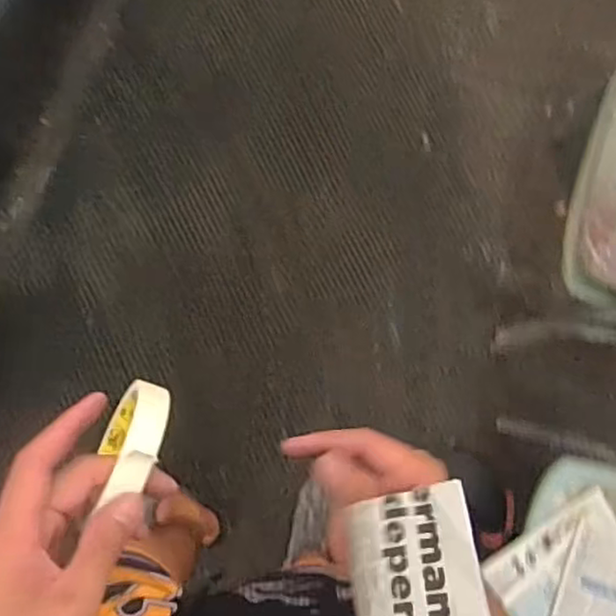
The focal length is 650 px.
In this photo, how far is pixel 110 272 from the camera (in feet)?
4.498

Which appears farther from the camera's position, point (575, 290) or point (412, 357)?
point (412, 357)

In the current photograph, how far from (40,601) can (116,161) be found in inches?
46.86

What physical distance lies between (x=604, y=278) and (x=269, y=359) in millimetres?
693

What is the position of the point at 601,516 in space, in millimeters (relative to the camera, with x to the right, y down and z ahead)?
(412, 291, 887)

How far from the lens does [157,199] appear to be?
1.391m

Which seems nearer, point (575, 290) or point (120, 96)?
point (575, 290)

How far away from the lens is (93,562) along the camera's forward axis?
349 mm

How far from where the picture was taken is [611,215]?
86.8 cm

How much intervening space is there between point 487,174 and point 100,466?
3.852ft

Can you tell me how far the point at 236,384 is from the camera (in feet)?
4.395

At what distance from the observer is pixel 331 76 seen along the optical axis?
1.389m

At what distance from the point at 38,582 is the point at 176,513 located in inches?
34.37

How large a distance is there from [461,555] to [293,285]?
41.37 inches

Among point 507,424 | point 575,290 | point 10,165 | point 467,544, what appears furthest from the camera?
point 10,165

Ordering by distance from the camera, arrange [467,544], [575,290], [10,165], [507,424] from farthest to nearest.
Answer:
1. [10,165]
2. [507,424]
3. [575,290]
4. [467,544]

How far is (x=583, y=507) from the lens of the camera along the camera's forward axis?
896 mm

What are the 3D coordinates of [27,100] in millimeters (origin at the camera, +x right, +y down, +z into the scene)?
(-585, -440, 1399)

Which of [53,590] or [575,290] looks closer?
[53,590]

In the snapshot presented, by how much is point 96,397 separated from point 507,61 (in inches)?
50.32

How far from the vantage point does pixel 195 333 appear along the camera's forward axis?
4.439 ft

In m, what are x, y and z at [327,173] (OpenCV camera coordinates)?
(0.046, -0.291, 1.376)

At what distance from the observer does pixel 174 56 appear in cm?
141.7
